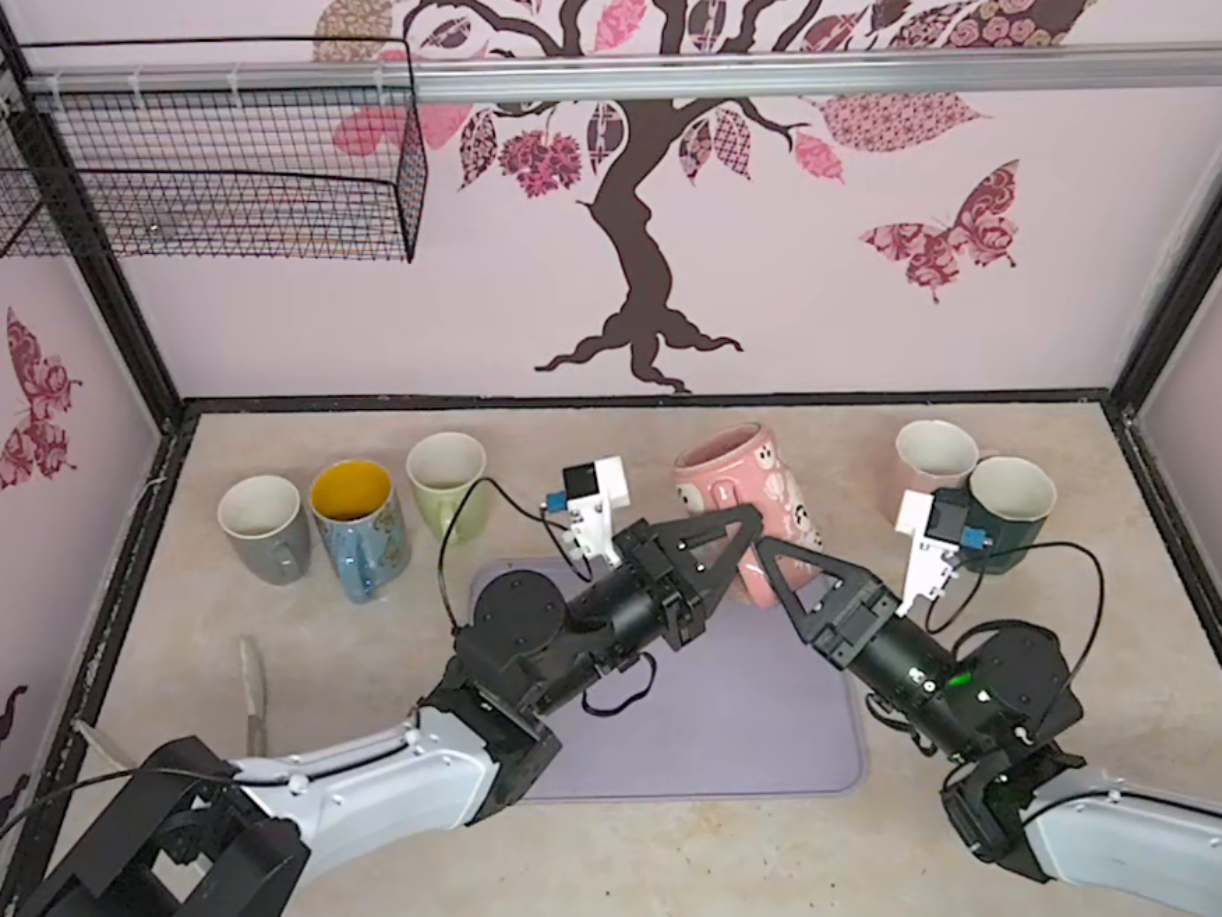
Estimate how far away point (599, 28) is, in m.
0.93
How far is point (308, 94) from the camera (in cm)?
92.7
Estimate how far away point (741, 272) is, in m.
1.16
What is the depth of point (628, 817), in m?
0.91
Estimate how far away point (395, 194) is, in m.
0.84
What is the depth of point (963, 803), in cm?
67.9
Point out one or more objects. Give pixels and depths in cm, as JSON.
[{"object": "grey mug", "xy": [262, 514], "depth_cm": 102.8}, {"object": "black wire basket", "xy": [228, 151], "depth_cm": 96.9}]
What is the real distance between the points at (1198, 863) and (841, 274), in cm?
77.8
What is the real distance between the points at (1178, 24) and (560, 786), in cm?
90.7
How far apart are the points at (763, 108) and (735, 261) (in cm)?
19.1
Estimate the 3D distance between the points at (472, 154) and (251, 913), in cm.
79.0
